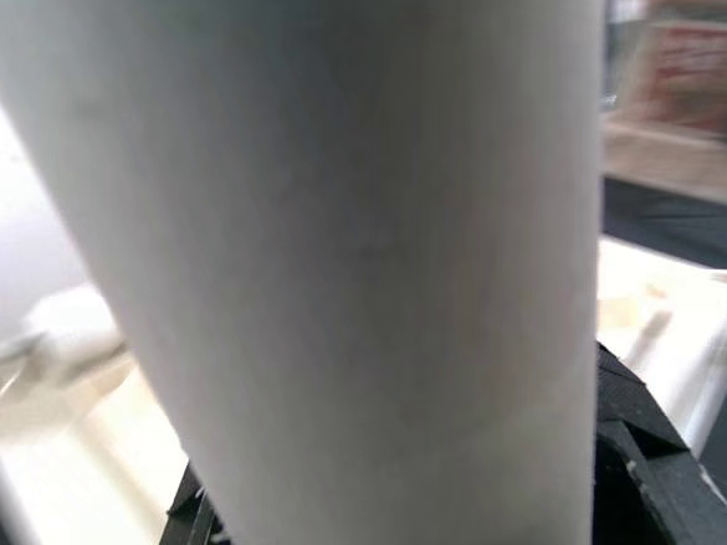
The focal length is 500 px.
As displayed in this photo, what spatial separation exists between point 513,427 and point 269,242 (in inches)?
1.41

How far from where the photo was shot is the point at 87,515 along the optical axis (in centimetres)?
26.6

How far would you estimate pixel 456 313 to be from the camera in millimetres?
52

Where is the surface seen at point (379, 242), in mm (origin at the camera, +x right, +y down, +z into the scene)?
(2, -3, 48)

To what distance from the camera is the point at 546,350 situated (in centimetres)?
5.8

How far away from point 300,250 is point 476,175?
18 mm

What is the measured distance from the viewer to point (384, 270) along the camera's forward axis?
49mm

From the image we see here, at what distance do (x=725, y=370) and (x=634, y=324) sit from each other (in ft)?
0.22

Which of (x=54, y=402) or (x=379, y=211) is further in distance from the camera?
(x=54, y=402)

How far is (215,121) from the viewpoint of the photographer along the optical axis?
0.04 metres

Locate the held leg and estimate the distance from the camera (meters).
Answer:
(332,216), 0.046 meters

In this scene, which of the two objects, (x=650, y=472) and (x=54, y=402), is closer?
(x=650, y=472)

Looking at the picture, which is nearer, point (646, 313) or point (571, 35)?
point (571, 35)

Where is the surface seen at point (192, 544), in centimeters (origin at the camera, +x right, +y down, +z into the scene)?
(-2.2, 3.4, 6.4)

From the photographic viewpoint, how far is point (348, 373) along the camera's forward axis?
5.2cm

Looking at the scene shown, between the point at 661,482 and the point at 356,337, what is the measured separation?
4.5cm

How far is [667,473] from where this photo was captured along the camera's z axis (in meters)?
0.07

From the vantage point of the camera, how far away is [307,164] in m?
0.04
